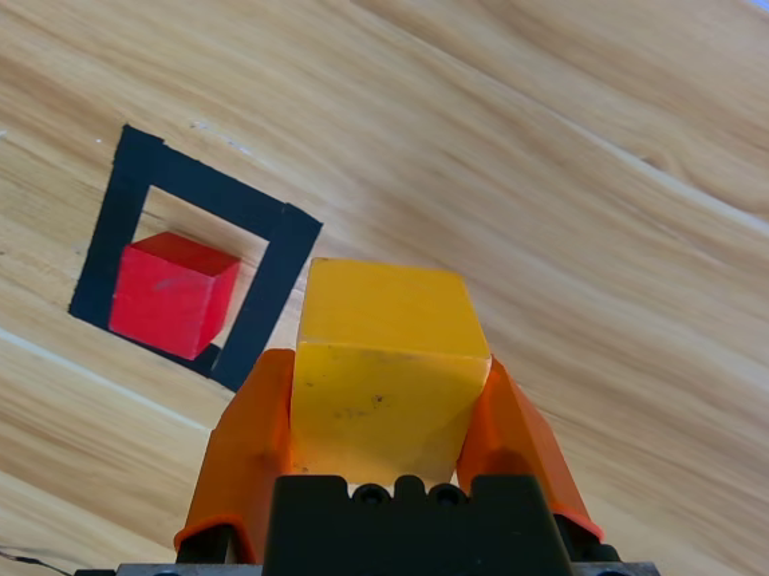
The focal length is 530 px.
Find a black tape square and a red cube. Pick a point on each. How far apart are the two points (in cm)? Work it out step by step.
Black tape square: at (267, 288), depth ≈ 26.0 cm
Red cube: at (169, 294), depth ≈ 22.1 cm
Offset across the image ≈ 3.6 cm
Depth offset = 26.0 - 22.1 = 3.9 cm
Straight-line distance = sqrt(offset across the image^2 + depth offset^2) = sqrt(3.6^2 + 3.9^2) = 5.3 cm
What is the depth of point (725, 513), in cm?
27.6
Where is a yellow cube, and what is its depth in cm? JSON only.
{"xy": [383, 369], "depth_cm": 12.0}
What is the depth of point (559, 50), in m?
0.214
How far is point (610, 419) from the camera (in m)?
0.265
